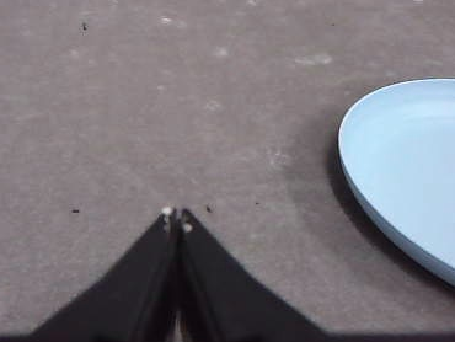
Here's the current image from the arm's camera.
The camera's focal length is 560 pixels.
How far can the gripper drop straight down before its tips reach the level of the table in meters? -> 0.117
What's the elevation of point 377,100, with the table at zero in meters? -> 0.023
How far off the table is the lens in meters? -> 0.211
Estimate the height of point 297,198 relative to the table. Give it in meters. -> 0.000
